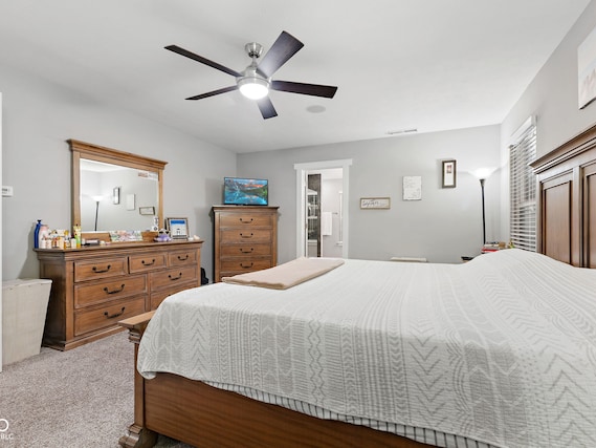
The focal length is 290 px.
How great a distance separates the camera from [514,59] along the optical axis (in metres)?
2.44

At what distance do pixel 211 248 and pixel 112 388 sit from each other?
127 inches

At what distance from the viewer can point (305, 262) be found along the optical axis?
8.19 feet

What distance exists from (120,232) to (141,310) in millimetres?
966

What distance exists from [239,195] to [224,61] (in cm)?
275

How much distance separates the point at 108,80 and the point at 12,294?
2.06 metres

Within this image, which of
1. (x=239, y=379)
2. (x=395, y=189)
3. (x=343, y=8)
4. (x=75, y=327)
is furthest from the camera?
(x=395, y=189)

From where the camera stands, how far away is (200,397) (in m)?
1.26

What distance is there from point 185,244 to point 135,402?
267 centimetres

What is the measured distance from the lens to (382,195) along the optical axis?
15.3ft

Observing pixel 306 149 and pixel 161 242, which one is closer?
pixel 161 242

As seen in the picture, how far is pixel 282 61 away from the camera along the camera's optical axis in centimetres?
199

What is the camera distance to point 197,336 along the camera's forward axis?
1.25m

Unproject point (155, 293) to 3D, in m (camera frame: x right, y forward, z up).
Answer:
(-1.70, 3.46, -0.82)

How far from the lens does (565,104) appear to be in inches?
85.0

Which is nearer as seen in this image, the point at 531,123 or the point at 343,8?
the point at 343,8

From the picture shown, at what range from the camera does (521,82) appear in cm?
282

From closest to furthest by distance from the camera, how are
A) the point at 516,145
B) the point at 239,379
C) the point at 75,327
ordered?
the point at 239,379 → the point at 75,327 → the point at 516,145

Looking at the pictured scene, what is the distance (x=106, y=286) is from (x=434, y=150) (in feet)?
15.0

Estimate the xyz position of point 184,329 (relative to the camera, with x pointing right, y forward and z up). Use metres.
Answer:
(-0.50, 1.28, -0.47)

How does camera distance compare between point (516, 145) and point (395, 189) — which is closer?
point (516, 145)

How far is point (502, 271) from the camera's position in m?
1.57

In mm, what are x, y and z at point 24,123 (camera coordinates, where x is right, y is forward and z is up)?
(-2515, 2683, 926)
